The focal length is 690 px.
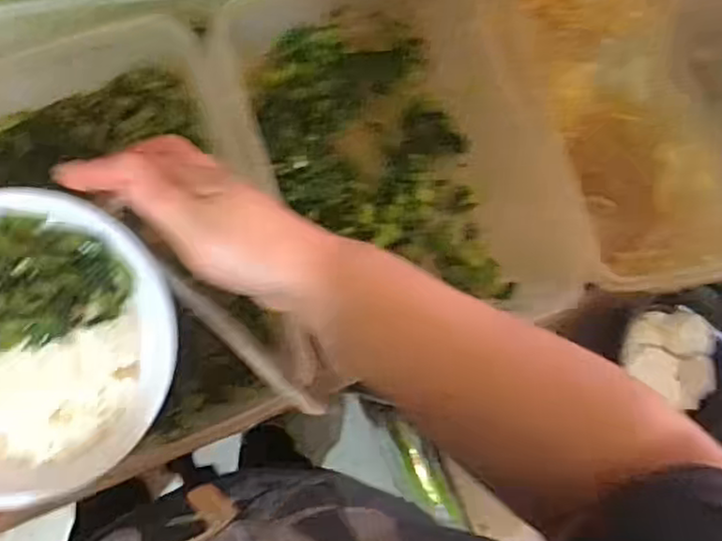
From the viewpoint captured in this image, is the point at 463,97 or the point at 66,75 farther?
the point at 463,97

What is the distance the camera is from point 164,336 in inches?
14.75

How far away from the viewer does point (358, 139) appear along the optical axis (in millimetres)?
603

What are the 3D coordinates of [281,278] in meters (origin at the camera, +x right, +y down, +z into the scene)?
(-0.039, 0.004, 0.324)

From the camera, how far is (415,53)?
62.1cm

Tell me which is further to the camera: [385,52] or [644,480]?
[385,52]

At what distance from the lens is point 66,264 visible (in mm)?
354

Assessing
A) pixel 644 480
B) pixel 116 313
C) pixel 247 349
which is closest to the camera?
pixel 644 480

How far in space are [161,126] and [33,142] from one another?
0.11 meters

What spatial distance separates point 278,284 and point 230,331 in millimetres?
168

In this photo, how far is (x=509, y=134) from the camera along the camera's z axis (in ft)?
1.96

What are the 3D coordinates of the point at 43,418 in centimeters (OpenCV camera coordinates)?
(-17.5, 8.2, 35.9)

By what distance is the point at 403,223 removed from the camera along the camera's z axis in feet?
1.97

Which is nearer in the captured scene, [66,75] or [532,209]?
[66,75]

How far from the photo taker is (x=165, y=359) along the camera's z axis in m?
0.37

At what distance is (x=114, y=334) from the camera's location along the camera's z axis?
373mm

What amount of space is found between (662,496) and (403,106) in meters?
0.39

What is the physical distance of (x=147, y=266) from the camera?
0.38 metres

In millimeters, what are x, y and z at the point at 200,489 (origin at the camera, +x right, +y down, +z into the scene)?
(-107, 144, 443)

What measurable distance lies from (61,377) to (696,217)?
57.8 cm

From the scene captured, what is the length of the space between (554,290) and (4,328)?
0.40 m

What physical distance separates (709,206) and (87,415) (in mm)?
569

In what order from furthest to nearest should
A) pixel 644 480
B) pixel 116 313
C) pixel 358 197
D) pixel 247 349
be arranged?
1. pixel 358 197
2. pixel 247 349
3. pixel 116 313
4. pixel 644 480
